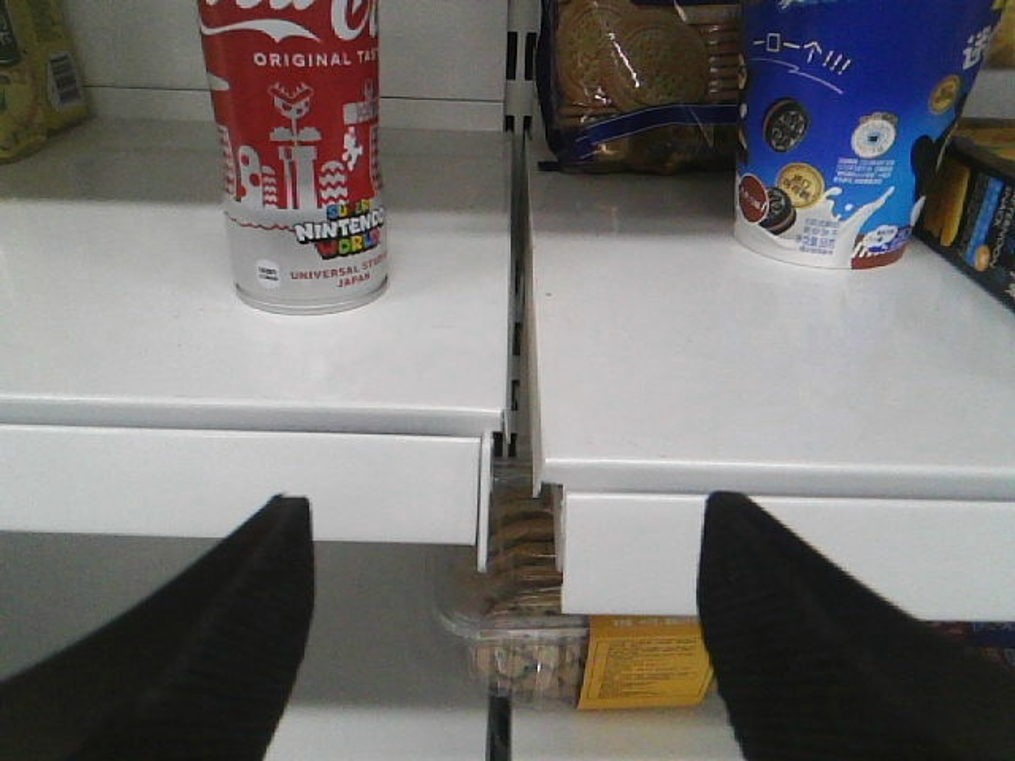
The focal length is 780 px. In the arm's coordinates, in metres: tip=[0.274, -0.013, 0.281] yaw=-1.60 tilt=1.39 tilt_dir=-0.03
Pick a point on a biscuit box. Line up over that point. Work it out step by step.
Biscuit box: at (968, 221)
Spot straight below the gripper: (500, 663)
Gap right in the picture ≈ 0.175 m
Gap up in the picture ≈ 0.188 m
Picture right, in the arm's axes = (cos(yaw), sin(yaw)) = (cos(-1.60), sin(-1.60)) = (-0.029, -1.000)
Picture up, in the arm's axes = (-sin(yaw), cos(yaw)) = (1.000, -0.029)
Move = gap right × picture right + gap up × picture up = 0.175 × (-0.029, -1.000) + 0.188 × (1.000, -0.029) = (0.183, -0.180) m
New position = tip + move = (0.274, -0.013) + (0.183, -0.180) = (0.457, -0.193) m
Length of the move = √(0.183² + (-0.180)²) = 0.257 m
Lined up before the move (within 0.02 m)? 0.257 ≥ 0.02, so no
